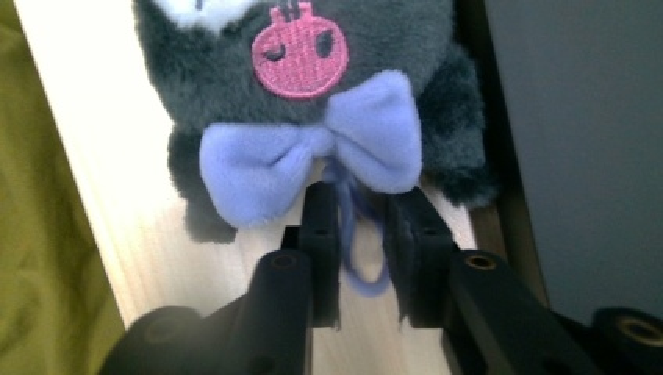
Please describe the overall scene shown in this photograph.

A dark plush item with a bow and an embroidered skull lies on a pale, wood-like surface, with a cord loop extending from it. Black gripper fingers reach in from the bottom of the view. Green fabric is visible on the left, and a dark grey object stands on the right.

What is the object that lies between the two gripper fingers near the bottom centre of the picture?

It is a loop of cord.

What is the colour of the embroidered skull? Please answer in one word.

Pink

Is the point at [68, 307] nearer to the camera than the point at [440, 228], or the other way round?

The point at [440, 228].

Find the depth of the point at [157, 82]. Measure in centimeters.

Approx. 7.5cm.

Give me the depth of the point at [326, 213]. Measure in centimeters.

Approx. 8.2cm.

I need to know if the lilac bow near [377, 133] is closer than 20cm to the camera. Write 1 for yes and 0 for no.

1

